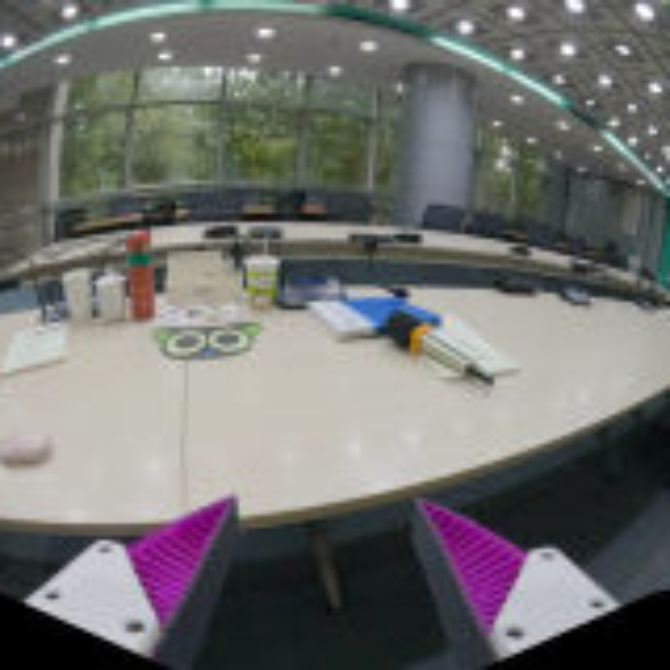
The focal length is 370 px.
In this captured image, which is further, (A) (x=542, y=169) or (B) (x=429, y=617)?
(A) (x=542, y=169)

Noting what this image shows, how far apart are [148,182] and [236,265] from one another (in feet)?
15.838

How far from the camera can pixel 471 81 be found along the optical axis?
11.992ft

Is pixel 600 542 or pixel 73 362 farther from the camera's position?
pixel 600 542

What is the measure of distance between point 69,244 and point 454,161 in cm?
414.8

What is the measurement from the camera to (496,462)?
0.481 m

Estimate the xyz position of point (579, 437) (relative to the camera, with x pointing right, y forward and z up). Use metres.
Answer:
(0.475, 0.570, -0.185)

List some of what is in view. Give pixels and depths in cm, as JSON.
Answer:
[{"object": "big pale table", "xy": [278, 425], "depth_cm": 51.9}, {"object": "mouse", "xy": [27, 441], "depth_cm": 35.6}]

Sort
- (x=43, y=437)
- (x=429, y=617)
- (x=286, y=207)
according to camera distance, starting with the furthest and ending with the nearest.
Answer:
(x=286, y=207) → (x=429, y=617) → (x=43, y=437)

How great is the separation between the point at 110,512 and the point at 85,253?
1.943m

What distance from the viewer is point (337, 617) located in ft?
2.778

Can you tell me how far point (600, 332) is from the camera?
3.767 feet

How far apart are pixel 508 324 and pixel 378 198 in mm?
5558

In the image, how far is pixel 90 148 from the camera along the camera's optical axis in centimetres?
393.3

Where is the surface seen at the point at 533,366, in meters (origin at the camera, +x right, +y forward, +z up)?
(0.482, 0.793, -0.067)

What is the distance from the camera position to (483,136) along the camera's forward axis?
6.105 meters

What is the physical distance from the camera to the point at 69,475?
35.7cm

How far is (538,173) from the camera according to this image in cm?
698.9
